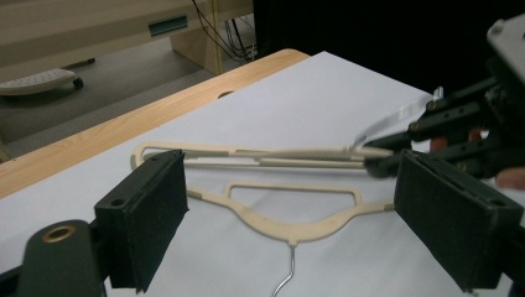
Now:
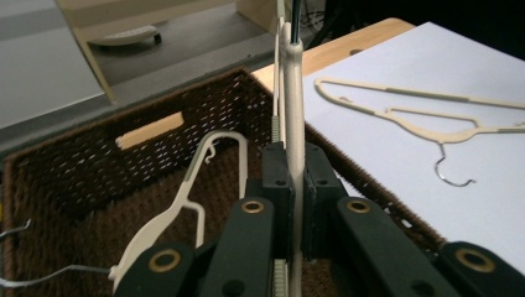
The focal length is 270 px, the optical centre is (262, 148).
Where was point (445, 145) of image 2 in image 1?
[298, 247]
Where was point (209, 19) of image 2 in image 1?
[142, 59]
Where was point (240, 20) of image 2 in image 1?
[175, 58]
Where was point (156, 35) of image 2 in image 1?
[75, 80]
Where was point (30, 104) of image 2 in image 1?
out of view
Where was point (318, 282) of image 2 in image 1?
out of view
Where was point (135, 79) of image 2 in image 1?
[43, 132]
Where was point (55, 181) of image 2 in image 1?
out of view
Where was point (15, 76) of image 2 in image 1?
out of view
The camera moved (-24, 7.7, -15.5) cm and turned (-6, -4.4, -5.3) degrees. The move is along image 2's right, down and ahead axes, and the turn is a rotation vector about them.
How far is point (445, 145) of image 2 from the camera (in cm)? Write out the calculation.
In image 1: (298, 247)
Lens distortion: small
Corrected for the turn = (298, 247) rotated by (6, 4.4, 5.3) degrees = (310, 221)
Disparity in x = 310 - 445 = -135 px
Pixels from centre = 310 - 262 = 48 px
Depth = (focal length · move right - pixels from centre · move ahead) / disparity = (270 · (-24) - 48 · (-15.5)) / (-135) = (-6480 - (-744)) / (-135) = -5736 / (-135) = 42.5 cm
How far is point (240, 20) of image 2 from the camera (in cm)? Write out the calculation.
In image 1: (175, 58)
Lens distortion: small
Corrected for the turn = (175, 58) rotated by (6, 4.4, 5.3) degrees = (204, 21)
Disparity in x = 204 - 240 = -36 px
Pixels from centre = 204 - 262 = -58 px
Depth = (focal length · move right - pixels from centre · move ahead) / disparity = (270 · (-24) - (-58) · (-15.5)) / (-36) = (-6480 - 899) / (-36) = -7379 / (-36) = 205.0 cm
